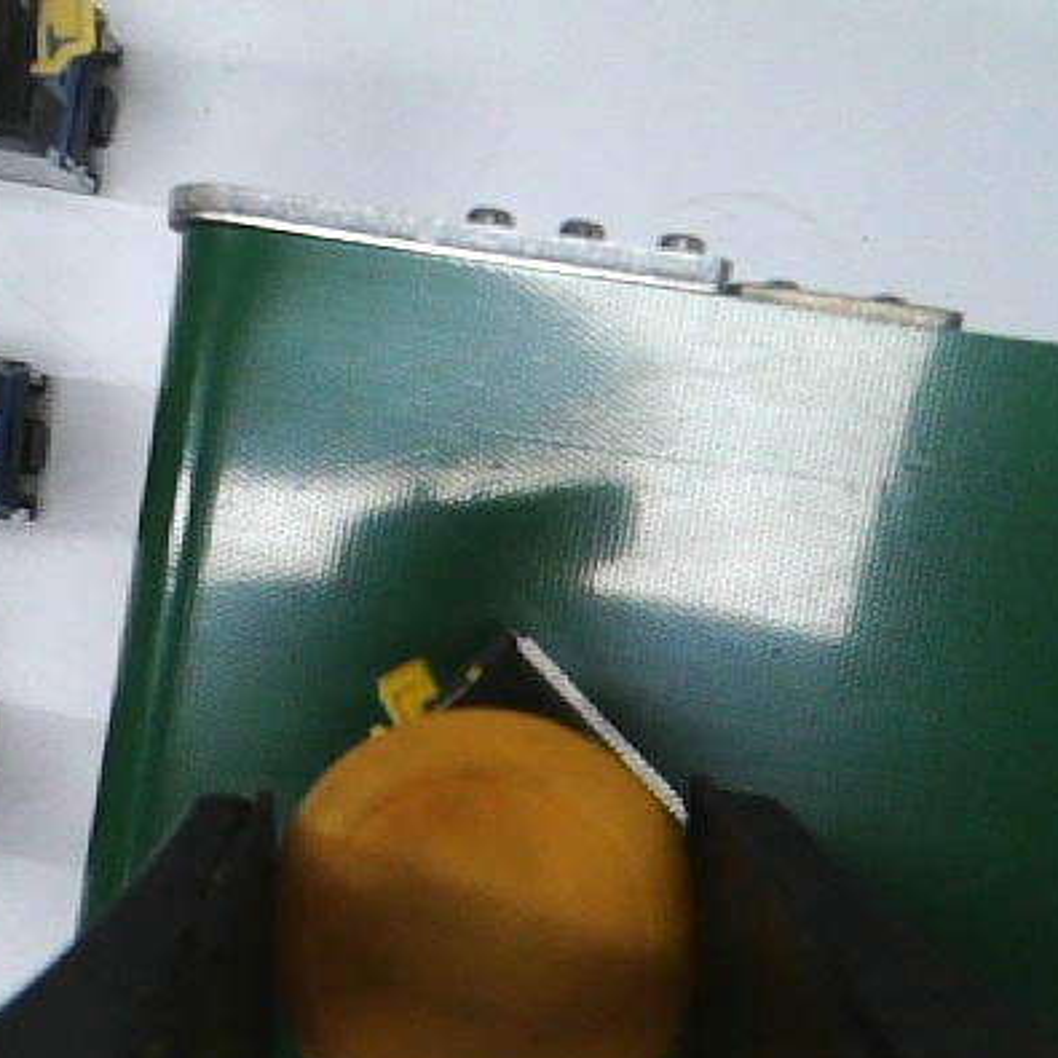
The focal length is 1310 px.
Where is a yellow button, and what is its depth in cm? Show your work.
Pixel: (483, 903)
Opposite edges: (279, 933), (689, 933)
Size in the image = 689 − 279 = 410 px
Actual size ≈ 3.7 cm
Depth = focal length × actual size / size in the image = 1310 × 3.7 / 410 = 11.8 cm
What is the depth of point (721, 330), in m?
0.18
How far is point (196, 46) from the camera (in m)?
0.26
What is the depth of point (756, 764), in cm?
18.5
